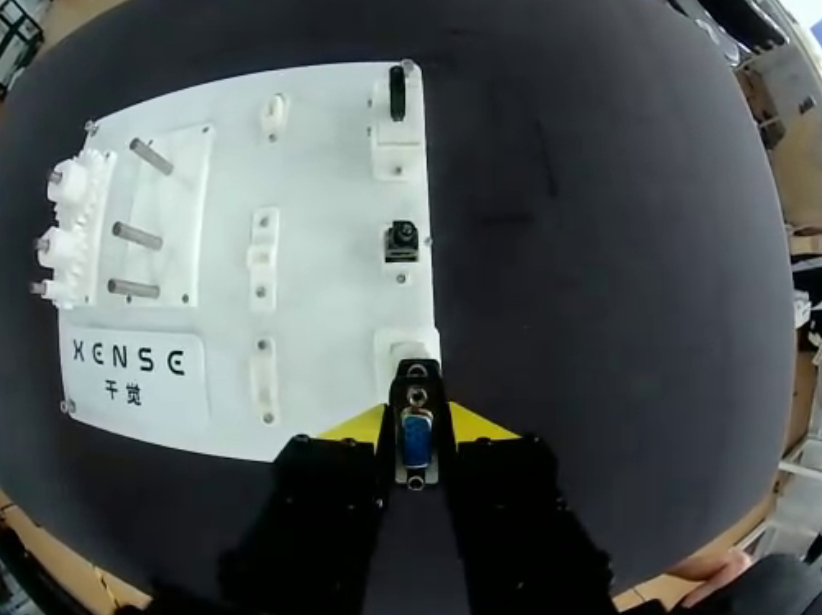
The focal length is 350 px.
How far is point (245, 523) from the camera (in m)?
0.164
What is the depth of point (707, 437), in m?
0.215
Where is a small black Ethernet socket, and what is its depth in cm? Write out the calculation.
Pixel: (402, 241)
Endpoints: (401, 220), (401, 261)
Size in the image = 261 − 220 = 41 px
Real size ≈ 2.0 cm
Distance = focal length × real size / size in the image = 350 × 2.0 / 41 = 17.1 cm
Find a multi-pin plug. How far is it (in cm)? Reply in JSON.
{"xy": [415, 438], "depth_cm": 9.6}
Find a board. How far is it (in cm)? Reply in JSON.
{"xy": [320, 245], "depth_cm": 18.4}
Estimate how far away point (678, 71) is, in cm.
25.3
